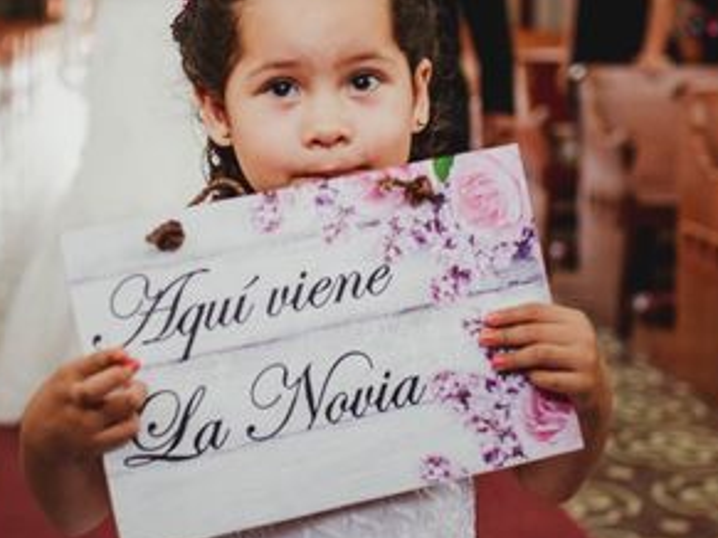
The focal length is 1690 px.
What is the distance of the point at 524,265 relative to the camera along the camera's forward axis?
159 centimetres

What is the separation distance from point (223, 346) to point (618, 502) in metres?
2.90

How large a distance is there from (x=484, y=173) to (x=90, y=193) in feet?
10.5

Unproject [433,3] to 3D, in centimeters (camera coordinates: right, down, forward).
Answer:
(8, -27, 174)

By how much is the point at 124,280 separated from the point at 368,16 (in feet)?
1.14

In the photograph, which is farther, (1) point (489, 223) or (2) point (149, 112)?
(2) point (149, 112)

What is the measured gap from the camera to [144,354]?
152 centimetres

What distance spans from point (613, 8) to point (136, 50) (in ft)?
10.3

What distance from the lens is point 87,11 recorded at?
491 centimetres

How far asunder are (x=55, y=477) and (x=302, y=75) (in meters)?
0.44

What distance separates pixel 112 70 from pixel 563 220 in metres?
4.25

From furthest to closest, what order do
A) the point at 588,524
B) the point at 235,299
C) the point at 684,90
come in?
1. the point at 684,90
2. the point at 588,524
3. the point at 235,299

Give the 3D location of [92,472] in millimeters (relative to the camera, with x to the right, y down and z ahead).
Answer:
(-254, 194, 1608)

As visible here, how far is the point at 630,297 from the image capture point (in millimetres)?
6478

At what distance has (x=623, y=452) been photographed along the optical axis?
4788 mm

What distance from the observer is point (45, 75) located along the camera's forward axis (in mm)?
20483

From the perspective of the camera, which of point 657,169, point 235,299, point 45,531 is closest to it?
point 235,299

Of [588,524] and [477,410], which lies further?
[588,524]

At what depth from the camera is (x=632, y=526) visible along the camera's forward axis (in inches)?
160

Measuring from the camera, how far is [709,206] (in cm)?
541

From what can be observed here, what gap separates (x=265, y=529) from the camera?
1606mm

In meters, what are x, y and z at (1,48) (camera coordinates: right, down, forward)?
(-3.25, -2.00, 15.19)
